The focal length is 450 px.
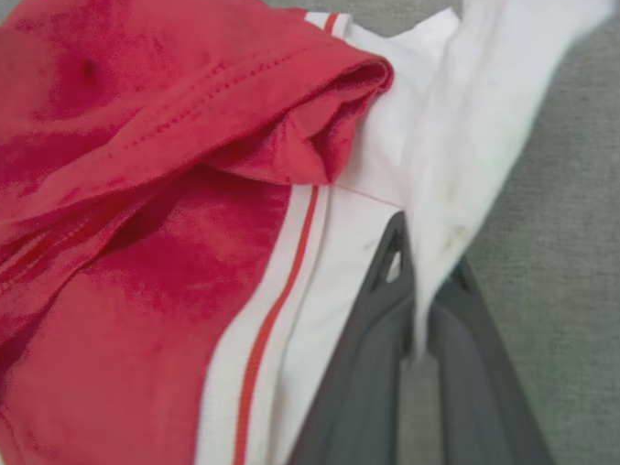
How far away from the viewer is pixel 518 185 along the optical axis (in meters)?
0.15

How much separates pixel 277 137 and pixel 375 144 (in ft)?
0.10

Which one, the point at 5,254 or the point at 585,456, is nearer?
the point at 585,456

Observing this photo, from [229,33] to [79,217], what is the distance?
0.247ft

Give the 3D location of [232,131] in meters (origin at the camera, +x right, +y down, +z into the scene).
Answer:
(-0.023, -0.030, 0.139)

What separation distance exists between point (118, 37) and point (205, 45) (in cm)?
4.4

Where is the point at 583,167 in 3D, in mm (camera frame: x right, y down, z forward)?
(97, -23, 143)

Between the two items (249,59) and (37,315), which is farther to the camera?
(37,315)

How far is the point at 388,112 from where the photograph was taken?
0.474ft

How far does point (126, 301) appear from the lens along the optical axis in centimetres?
15.7

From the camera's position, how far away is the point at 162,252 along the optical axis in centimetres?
16.4

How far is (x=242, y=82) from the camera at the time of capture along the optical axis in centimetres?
13.8

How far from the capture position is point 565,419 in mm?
131

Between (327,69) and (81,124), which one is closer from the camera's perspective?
(327,69)

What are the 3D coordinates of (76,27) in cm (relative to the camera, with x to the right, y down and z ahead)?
(-8.4, -7.5, 17.6)

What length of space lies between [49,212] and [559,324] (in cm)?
16.3

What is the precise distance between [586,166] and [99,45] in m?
0.18

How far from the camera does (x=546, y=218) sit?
0.14 m

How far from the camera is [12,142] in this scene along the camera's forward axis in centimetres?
16.5

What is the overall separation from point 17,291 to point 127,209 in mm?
43

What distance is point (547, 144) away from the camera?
148 millimetres
